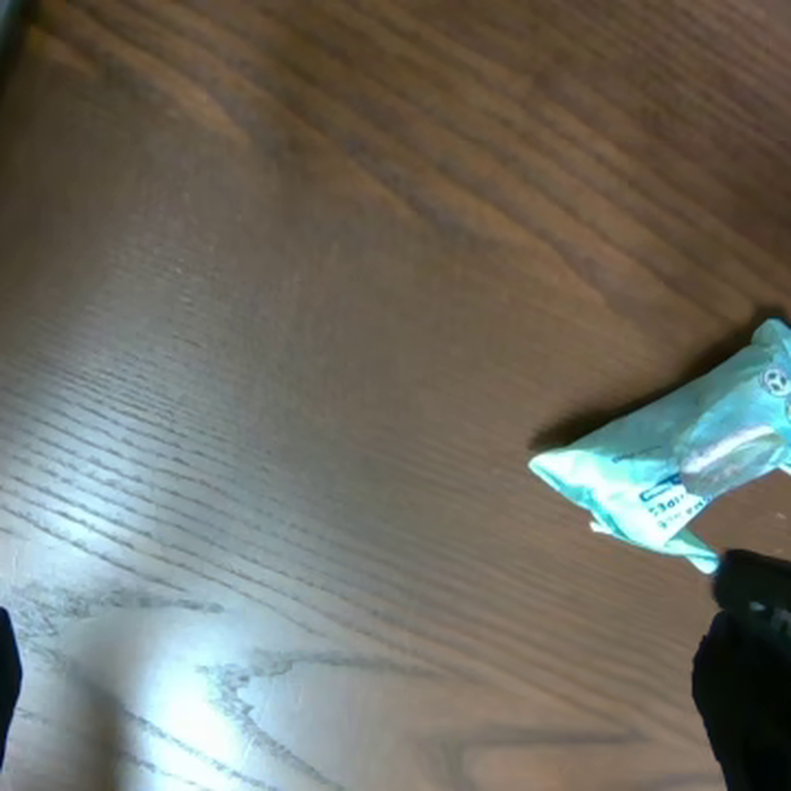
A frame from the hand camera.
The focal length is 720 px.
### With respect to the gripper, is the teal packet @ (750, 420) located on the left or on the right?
right

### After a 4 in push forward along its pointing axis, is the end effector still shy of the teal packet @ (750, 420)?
Yes.

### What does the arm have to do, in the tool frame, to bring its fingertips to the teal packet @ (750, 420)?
Right: 6.2 in / down: 2.4 in / forward: 7.0 in.

